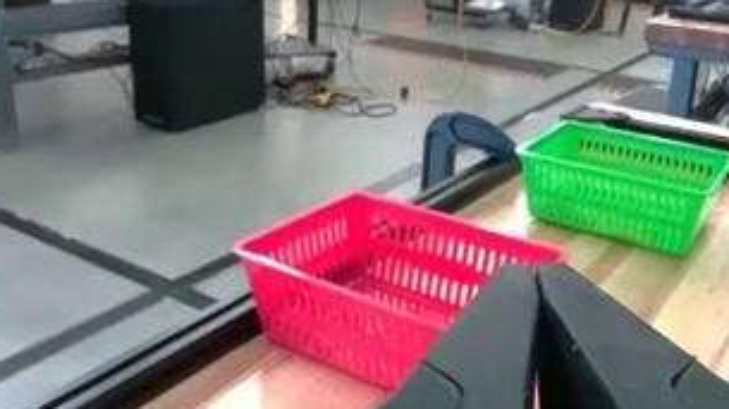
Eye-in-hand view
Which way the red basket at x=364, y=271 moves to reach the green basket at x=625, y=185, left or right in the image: right.
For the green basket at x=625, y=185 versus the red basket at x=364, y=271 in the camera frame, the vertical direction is up.
